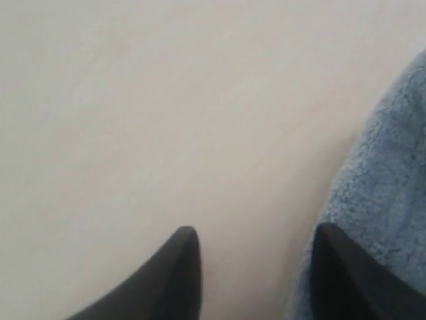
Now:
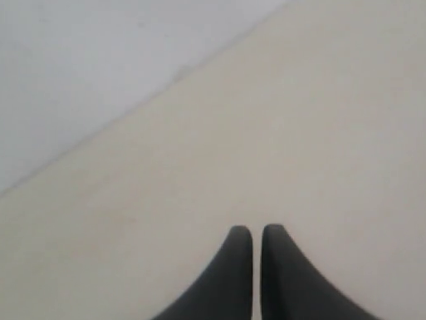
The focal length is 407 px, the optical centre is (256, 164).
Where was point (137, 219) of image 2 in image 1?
out of view
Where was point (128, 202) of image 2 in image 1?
out of view
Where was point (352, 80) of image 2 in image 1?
out of view
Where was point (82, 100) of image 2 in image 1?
out of view
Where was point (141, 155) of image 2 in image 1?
out of view
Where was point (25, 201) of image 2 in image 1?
out of view
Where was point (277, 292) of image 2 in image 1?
on the gripper
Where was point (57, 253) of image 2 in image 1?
out of view
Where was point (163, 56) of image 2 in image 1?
out of view
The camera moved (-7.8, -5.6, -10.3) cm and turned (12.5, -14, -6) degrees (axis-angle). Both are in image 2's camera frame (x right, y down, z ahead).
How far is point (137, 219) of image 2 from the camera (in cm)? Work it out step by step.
Match in image 1: out of view, so can't triangulate
Depth ≈ 36.1 cm
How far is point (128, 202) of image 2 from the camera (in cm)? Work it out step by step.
Match in image 1: out of view, so can't triangulate
Depth ≈ 37.4 cm
